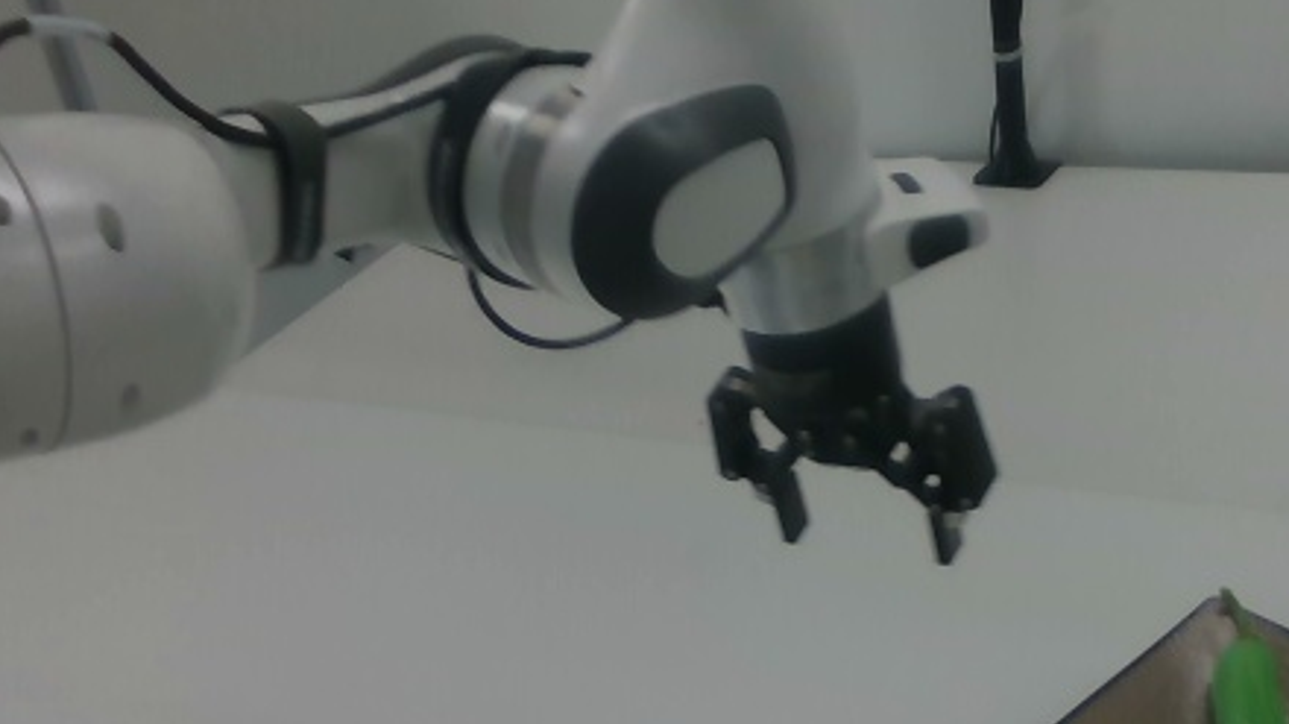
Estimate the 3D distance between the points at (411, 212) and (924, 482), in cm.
28.6
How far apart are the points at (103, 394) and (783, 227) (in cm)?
32.2
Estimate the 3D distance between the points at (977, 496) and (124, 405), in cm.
43.9
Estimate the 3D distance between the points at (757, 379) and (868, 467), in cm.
7.9
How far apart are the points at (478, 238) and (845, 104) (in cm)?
16.8
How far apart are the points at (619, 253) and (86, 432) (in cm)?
22.2
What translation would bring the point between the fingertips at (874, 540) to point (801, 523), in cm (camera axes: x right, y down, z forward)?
-3.9, -1.0, 1.8
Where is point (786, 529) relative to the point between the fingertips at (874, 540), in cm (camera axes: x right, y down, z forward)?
-4.7, -0.6, 0.7
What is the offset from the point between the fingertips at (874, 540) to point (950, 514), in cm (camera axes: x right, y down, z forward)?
3.6, -1.3, -5.1
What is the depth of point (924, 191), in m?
0.825
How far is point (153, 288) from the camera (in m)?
0.558
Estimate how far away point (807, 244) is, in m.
0.789
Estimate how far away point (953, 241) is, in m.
0.828
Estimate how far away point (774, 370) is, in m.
0.849
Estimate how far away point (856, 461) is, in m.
0.904
